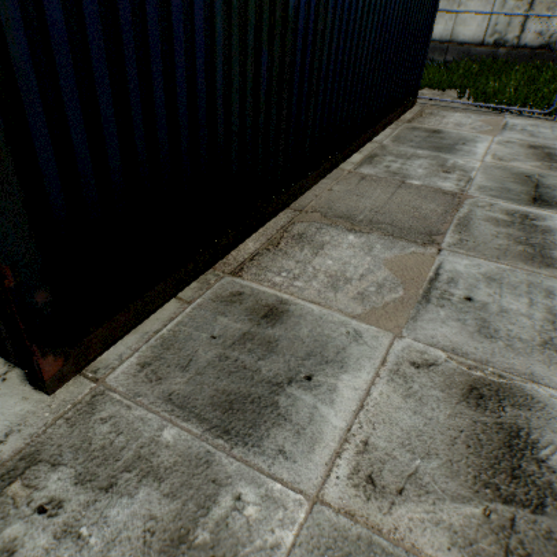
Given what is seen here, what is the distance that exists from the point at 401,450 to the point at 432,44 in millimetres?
20454

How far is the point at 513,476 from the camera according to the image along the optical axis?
3147 millimetres

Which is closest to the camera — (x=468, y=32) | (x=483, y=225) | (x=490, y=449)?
(x=490, y=449)

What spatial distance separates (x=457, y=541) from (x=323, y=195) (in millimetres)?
5300

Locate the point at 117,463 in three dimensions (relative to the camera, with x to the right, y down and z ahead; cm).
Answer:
(-114, 131, 294)

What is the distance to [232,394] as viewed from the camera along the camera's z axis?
3556 millimetres

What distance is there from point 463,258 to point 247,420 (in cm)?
368

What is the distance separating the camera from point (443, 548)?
268cm

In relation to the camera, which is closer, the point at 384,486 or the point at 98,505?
the point at 98,505

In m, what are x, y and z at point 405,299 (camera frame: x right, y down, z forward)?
(1.34, 0.25, 4.86)

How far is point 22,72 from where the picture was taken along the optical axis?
2.54m

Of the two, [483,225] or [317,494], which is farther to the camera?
[483,225]

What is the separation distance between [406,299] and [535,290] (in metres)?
1.53

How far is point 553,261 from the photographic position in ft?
18.9

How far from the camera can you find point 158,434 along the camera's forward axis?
3170mm

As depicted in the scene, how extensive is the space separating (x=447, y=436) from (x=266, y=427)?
4.49ft

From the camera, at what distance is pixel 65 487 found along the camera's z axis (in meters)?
2.75

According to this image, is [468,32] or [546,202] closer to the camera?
[546,202]

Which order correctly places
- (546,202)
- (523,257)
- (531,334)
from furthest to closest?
1. (546,202)
2. (523,257)
3. (531,334)

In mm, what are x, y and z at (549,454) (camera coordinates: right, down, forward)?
(1960, 1300, 3330)

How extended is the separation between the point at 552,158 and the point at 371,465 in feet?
27.9

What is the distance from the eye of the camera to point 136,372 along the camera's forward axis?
12.0ft

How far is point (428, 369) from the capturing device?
3.98 meters
